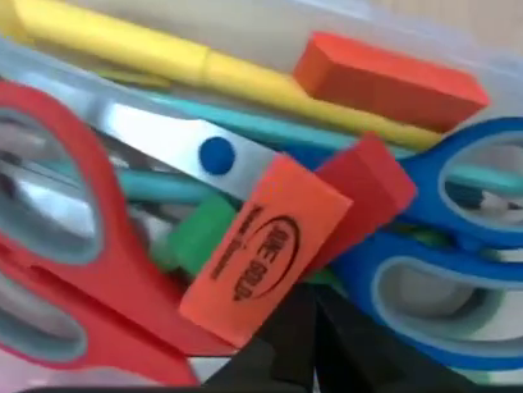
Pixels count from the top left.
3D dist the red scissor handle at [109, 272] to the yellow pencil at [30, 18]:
0.07m
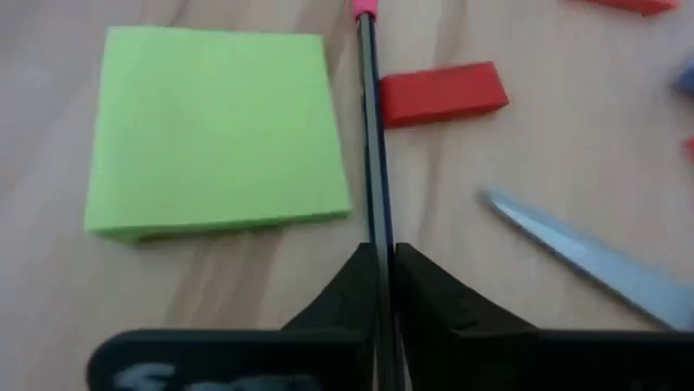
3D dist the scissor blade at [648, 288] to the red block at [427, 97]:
0.09m
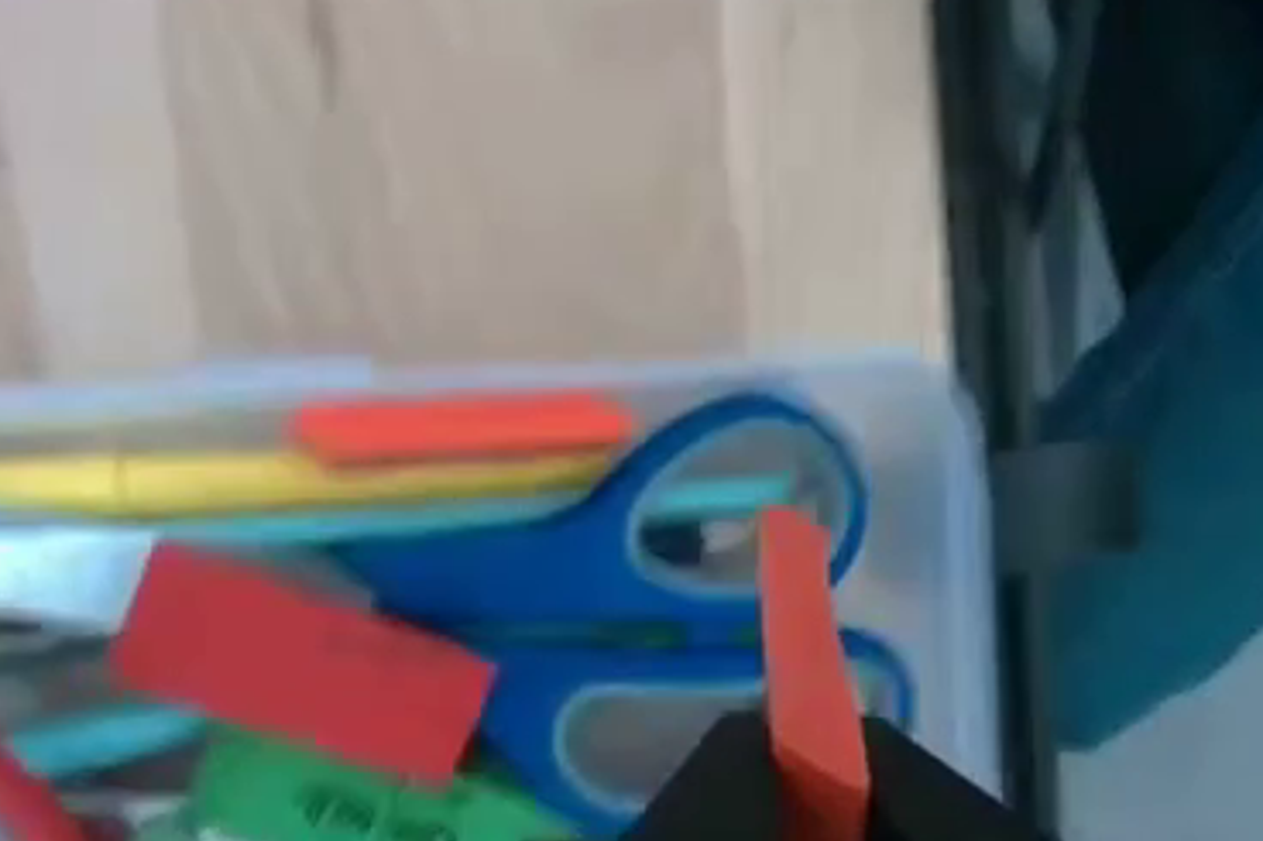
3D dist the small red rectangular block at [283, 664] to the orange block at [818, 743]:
0.09m
